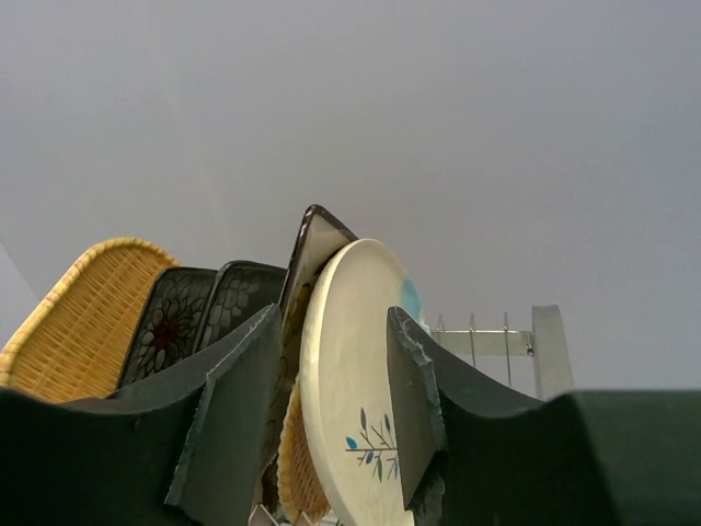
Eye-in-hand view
(1) Hey, is the hand aimed at the plate located at [344, 380] to within about 2 in? Yes or no?
Solution: no
(2) In the approach direction, what's the distance between the fingertips and the plate located at [344, 380]? (in inches)
Solution: 1.1 in
